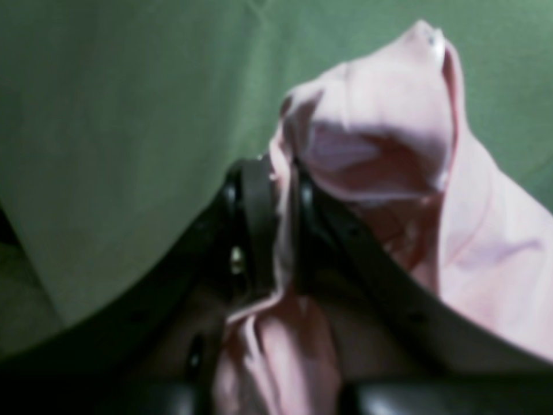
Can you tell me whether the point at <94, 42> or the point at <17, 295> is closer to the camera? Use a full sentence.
From the camera's viewpoint, the closer of the point at <94, 42> and the point at <17, 295> is the point at <94, 42>.
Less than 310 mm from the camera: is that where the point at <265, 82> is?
Yes
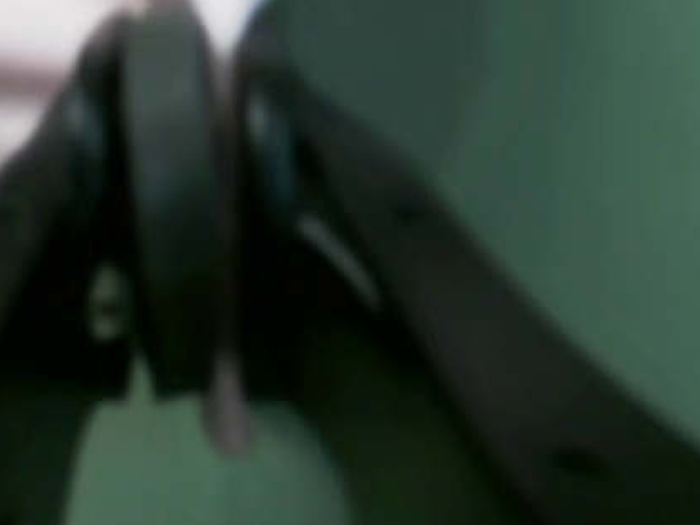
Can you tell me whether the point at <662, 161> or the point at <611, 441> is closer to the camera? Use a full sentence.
From the camera's viewpoint, the closer of the point at <662, 161> and the point at <611, 441> is the point at <611, 441>.
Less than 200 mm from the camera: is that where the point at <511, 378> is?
Yes
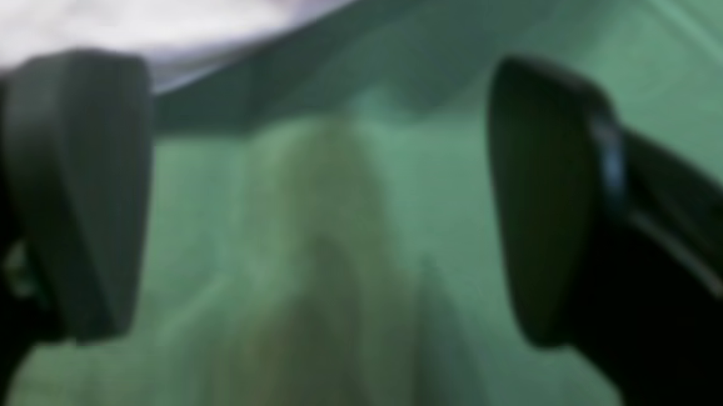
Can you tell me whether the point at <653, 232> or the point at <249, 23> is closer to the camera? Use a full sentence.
From the camera's viewpoint, the closer of the point at <653, 232> and the point at <249, 23> is the point at <653, 232>.
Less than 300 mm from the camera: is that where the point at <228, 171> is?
Yes
